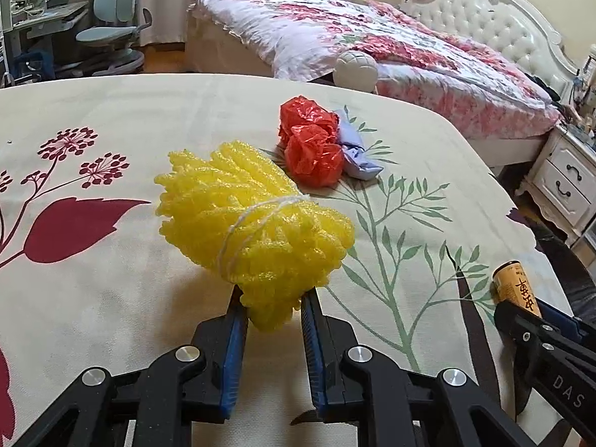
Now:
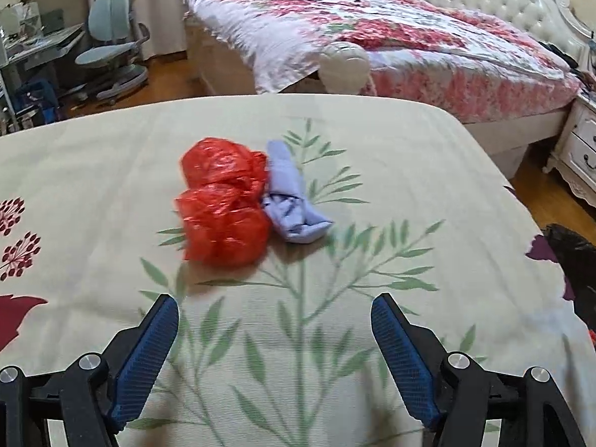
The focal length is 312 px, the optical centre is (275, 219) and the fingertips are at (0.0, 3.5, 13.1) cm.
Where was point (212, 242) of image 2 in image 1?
[315, 162]
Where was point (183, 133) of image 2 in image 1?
[249, 98]
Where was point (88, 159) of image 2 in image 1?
[159, 105]
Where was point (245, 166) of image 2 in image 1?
[330, 119]
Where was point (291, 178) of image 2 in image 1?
[354, 135]
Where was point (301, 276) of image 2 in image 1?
[366, 198]
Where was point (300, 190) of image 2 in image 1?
[360, 144]
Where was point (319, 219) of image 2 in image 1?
[374, 165]
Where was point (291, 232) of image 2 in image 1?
[361, 167]
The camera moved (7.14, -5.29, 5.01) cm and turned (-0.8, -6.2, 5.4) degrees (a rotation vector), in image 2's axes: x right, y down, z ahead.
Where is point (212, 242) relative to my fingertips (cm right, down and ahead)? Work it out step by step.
Same point in image 1: (315, 162)
Lens distortion: small
Without the rotation = (315, 162) rotated by (0.8, 6.2, -5.4) degrees = (344, 151)
Disparity in x = 344 − 212 = 132 px
Pixels from centre = 344 − 275 = 69 px
Depth = (focal length × move right − pixels from centre × move ahead) / disparity = (312 × 7.14 − 69 × 5.01) / 132 = (2227.68 − 345.69) / 132 = 1881.99 / 132 = 14.3 cm
Right of the camera = (x − centre x) × depth / focal length = (212 − 275) × 14.3 / 312 = -2.9 cm
Down from the camera = (y − centre y) × depth / focal length = (242 − 219) × 14.3 / 312 = 1.1 cm
From the fingertips = (right, down, depth) − fingertips = (-2.9, 1.1, 14.3) − (0.0, 3.5, 13.1) = (-2.9, -2.4, 1.2) cm
Would the fingertips close on that exact spot? no
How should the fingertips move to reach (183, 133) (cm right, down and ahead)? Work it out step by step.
Same point in image 1: (249, 98)
Lens distortion: small
Without the rotation = (249, 98) rotated by (0.8, 6.2, -5.4) degrees = (271, 95)
Disparity in x = 271 − 183 = 88 px
Pixels from centre = 271 − 275 = -4 px
Depth = (focal length × move right − pixels from centre × move ahead) / disparity = (312 × 7.14 − (-4) × 5.01) / 88 = (2227.68 − (-20.04)) / 88 = 2247.72 / 88 = 25.5 cm
Right of the camera ≈ -8.0 cm
Down from the camera ≈ -7.5 cm
From the fingertips = (right, down, depth) − fingertips = (-8.0, -7.5, 25.5) − (0.0, 3.5, 13.1) = (-8.0, -11.0, 12.4) cm
Would the fingertips close on that exact spot? no
